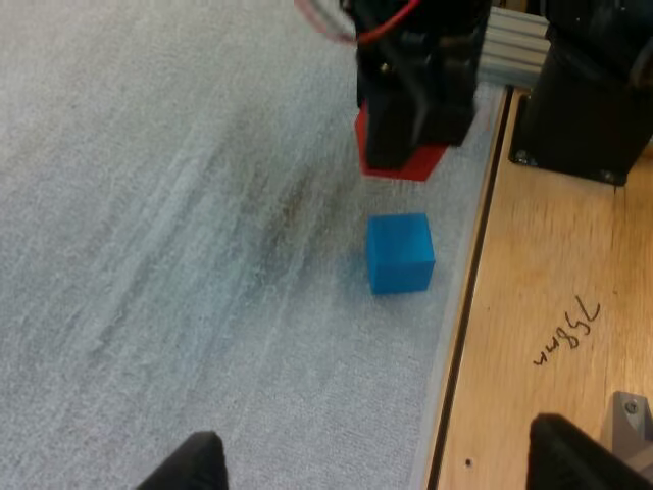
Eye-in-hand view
Give me the depth of the blue cube located at (400, 245). In inches, please. Roughly is fine. Answer: 16
Ignore everything else; how wide is the blue cube located at (400, 245)? In inches, please. Roughly is fine. Answer: 2
